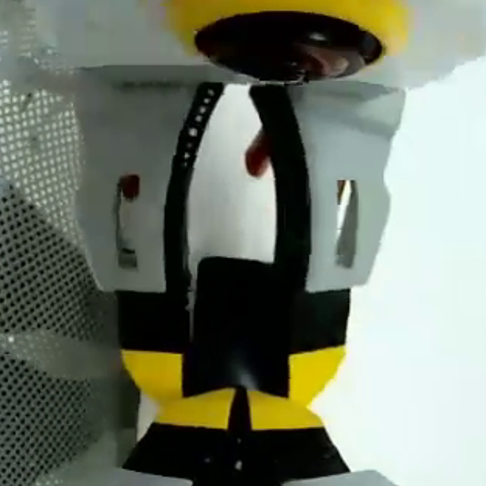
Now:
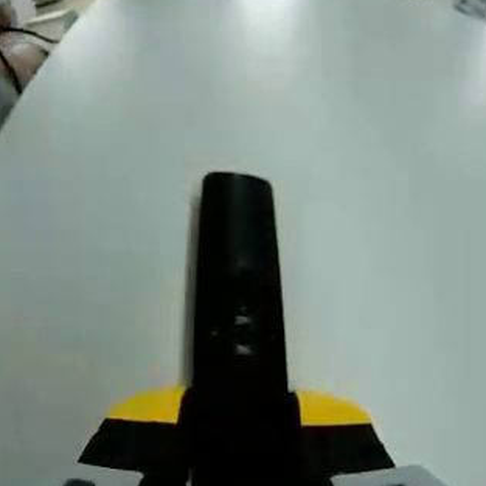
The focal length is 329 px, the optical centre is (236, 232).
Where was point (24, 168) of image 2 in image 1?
[252, 197]
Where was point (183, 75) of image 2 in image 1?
hidden
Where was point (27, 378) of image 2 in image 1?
hidden
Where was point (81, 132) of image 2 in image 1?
hidden
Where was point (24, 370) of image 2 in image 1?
hidden
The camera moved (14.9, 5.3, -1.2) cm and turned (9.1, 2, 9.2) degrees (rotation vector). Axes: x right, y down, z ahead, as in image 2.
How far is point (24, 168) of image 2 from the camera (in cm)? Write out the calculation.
Same point in image 1: (252, 197)
Lens distortion: too large to triangulate
Depth ≈ 19.0 cm
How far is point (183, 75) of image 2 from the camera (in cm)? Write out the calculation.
Same point in image 1: hidden, so can't triangulate
Depth ≈ 25.0 cm
